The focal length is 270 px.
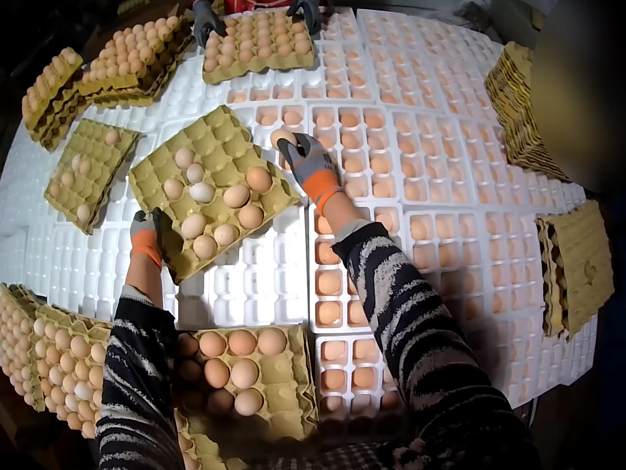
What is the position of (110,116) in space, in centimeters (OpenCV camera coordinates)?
(-61.0, -36.7, 58.1)

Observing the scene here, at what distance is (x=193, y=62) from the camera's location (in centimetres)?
61.6

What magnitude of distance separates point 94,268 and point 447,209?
81.3 cm

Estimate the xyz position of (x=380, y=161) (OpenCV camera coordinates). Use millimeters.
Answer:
(146, -158, 550)

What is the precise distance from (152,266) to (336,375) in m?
0.39

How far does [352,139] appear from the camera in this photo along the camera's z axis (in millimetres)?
564

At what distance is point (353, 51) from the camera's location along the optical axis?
2.045ft

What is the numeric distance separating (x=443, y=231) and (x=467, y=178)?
0.469 feet

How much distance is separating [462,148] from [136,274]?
707 millimetres

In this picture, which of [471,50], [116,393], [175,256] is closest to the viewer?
[116,393]

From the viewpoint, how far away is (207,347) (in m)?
0.38

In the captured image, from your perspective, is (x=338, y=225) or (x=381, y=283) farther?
(x=338, y=225)

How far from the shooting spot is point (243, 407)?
13.25 inches

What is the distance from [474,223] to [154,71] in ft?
2.86

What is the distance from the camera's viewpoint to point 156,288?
0.36 metres

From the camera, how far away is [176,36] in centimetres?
54.3

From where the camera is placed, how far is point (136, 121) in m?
0.57

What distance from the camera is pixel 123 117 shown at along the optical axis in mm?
578

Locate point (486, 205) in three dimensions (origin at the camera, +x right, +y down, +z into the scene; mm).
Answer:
(406, -67, 524)

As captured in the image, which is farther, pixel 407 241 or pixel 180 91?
pixel 180 91

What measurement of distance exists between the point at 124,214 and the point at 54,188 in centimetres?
28.6

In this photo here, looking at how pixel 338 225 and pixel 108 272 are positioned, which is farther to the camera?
pixel 108 272

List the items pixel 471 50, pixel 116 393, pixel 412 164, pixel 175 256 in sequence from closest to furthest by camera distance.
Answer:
pixel 116 393 → pixel 175 256 → pixel 412 164 → pixel 471 50
